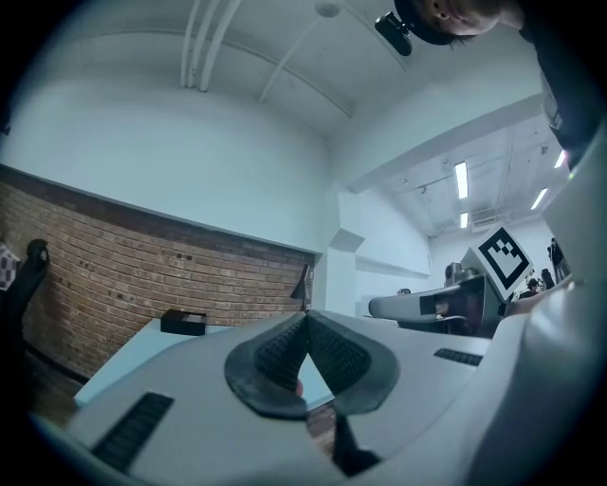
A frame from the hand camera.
Question: At which pixel can you see a black box, and how far away, in centimeters? It may not be in the frame, in which case answer "None".
Answer: (183, 323), 56.8 cm

Question: Estimate the camera's range to the surface at (274, 135). Report lengths in centimeters.
Answer: 128.4 cm

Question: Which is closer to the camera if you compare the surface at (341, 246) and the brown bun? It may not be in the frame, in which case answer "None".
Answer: None

